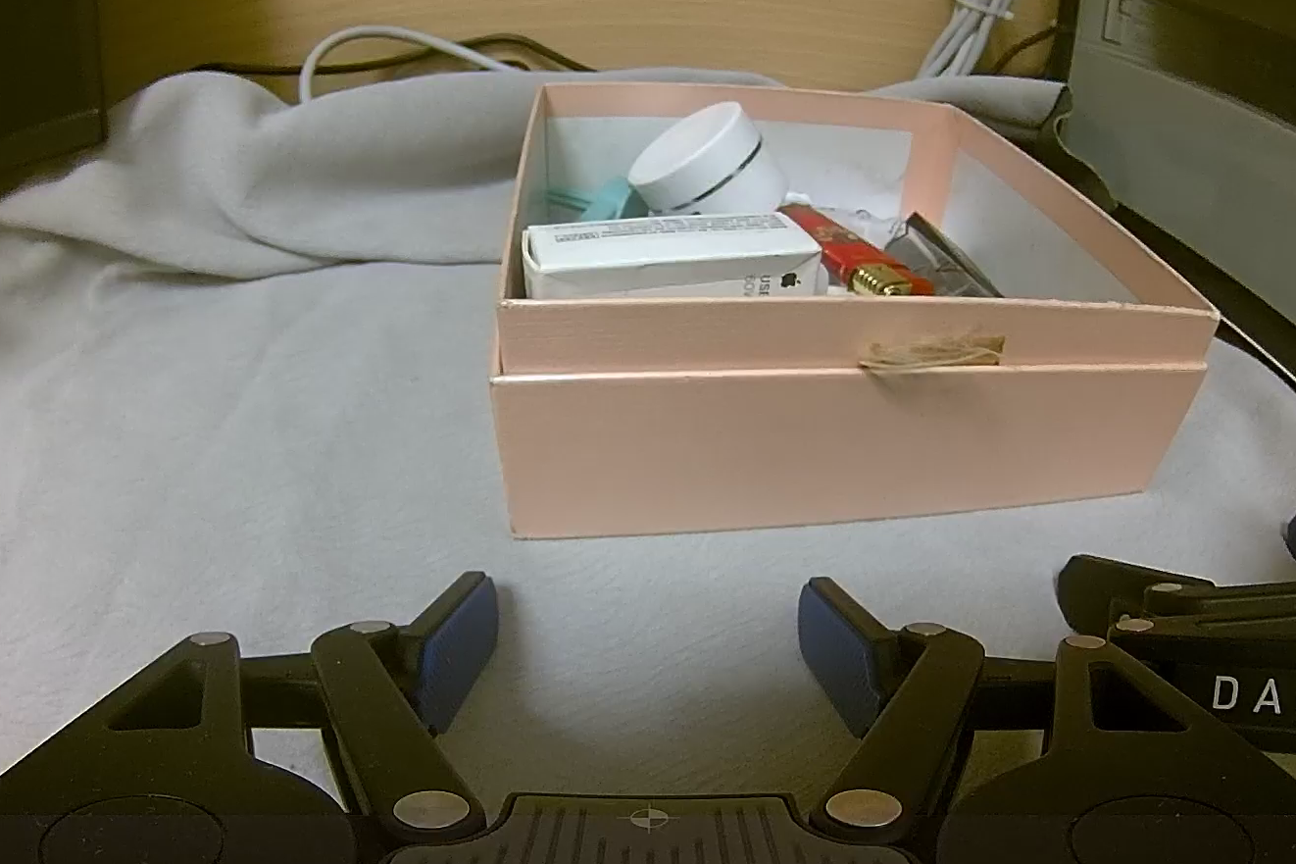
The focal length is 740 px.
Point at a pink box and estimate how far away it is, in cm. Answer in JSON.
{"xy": [841, 439], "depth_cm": 17.3}
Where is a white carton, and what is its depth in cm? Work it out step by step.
Pixel: (674, 258)
Edges: (523, 260), (820, 252)
Apparent span = √((820 − 523)² + (260 − 252)²) = 297 px
Real span ≈ 7.0 cm
Distance = focal length × real span ÷ apparent span = 740 × 7.0 ÷ 297 = 17.4 cm
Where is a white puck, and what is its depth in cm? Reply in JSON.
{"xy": [709, 160], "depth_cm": 26.5}
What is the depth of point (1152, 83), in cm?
30.4
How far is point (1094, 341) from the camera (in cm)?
16.4
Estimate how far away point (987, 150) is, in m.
0.284
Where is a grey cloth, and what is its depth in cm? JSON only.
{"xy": [155, 410], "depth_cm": 21.9}
